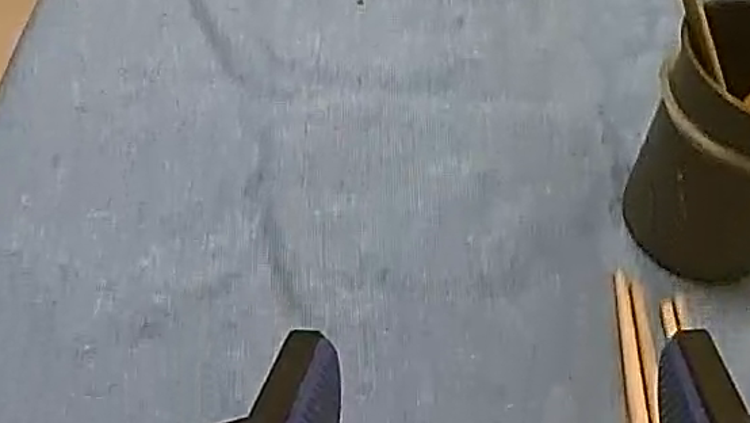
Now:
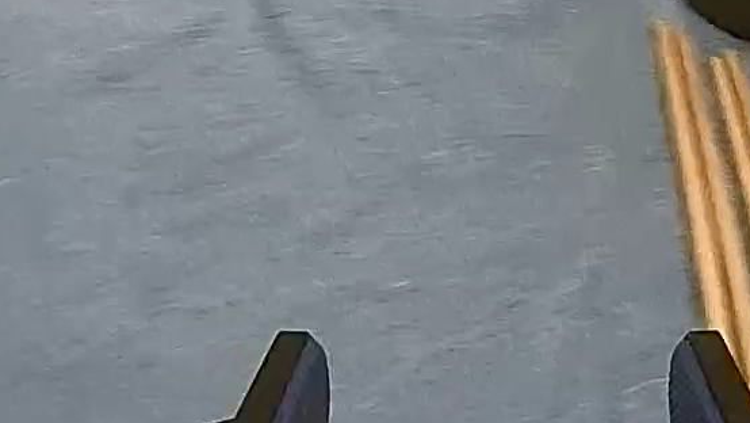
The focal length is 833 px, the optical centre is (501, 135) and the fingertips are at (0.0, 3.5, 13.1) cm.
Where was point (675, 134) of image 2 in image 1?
[626, 378]
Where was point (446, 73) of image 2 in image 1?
[430, 329]
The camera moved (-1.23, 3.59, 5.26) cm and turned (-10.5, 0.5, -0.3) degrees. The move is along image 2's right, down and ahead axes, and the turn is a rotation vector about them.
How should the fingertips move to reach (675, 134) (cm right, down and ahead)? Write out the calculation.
In image 1: (626, 378)
Lens distortion: too large to triangulate
Estimated depth ~ 27.2 cm
Right of the camera = (x - centre x) * depth / focal length = (675 - 501) * 27.2 / 833 = 5.7 cm
Down from the camera = (y - centre y) * depth / focal length = (134 - 135) * 27.2 / 833 = 0.0 cm
Offset = (right, down, depth) - fingertips = (5.7, 0.0, 27.2) - (0.0, 3.5, 13.1) = (5.7, -3.5, 14.1) cm
If I closed now, would that point be between the fingertips? no
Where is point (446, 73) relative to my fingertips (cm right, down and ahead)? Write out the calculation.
In image 1: (430, 329)
Lens distortion: small
Corrected for the turn = (430, 329) rotated by (10.5, -0.5, 0.3) degrees = (424, 173)
Parallax in y = 173 - 73 = 100 px
Pixels from centre = 173 - 135 = 38 px
Depth = (focal length * move down - pixels from centre * move ahead) / parallax = (833 * 3.59 - 38 * 5.26) / 100 = (2990.47 - 199.88) / 100 = 2790.59 / 100 = 27.9 cm
Right of the camera = (x - centre x) * depth / focal length = (446 - 501) * 27.9 / 833 = -1.8 cm
Down from the camera = (y - centre y) * depth / focal length = (73 - 135) * 27.9 / 833 = -2.1 cm
Offset = (right, down, depth) - fingertips = (-1.8, -2.1, 27.9) - (0.0, 3.5, 13.1) = (-1.8, -5.6, 14.8) cm
If I closed now, would that point be between the fingertips? no
